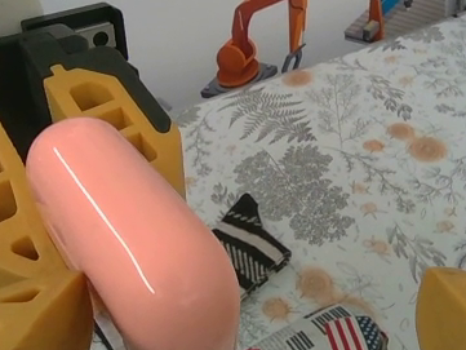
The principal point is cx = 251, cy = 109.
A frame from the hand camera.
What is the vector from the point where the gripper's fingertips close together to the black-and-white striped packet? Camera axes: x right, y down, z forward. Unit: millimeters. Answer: (-1, 83, 363)
